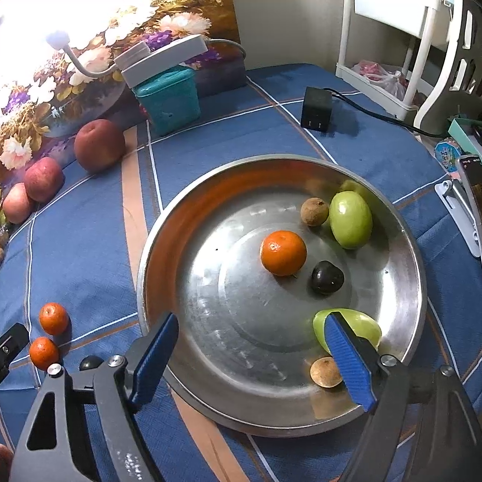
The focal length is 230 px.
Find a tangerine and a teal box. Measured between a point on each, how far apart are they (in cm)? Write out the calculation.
Tangerine: pixel (283, 253), depth: about 16.9 cm
Teal box: pixel (169, 100), depth: about 23.9 cm
Offset across the image: about 24.4 cm
Depth offset = 23.9 - 16.9 = 7.0 cm
Straight-line distance = sqrt(offset across the image^2 + depth offset^2) = sqrt(24.4^2 + 7.0^2) = 25.4 cm
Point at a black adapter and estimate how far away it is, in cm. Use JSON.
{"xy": [316, 110], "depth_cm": 23.7}
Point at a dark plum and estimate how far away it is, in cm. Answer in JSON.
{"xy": [327, 277], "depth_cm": 17.0}
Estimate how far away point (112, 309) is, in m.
0.19
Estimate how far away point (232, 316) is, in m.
0.18
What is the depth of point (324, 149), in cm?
25.1
